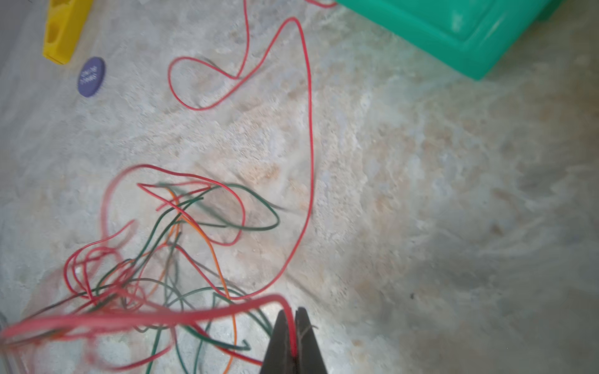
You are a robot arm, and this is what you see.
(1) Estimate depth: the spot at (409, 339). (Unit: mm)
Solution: Estimated at 119 mm.
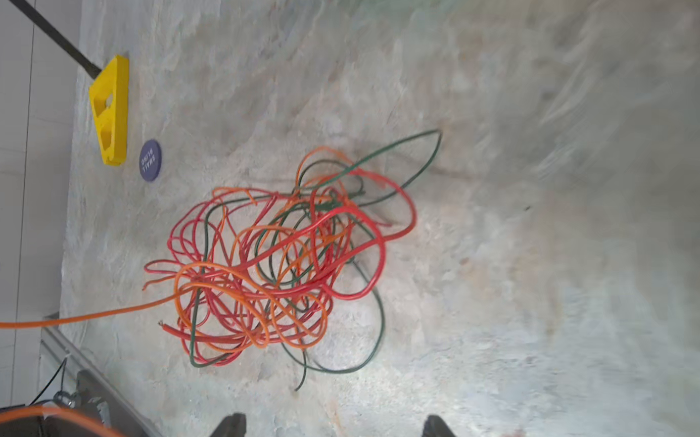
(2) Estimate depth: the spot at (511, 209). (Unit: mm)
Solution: Estimated at 205 mm.
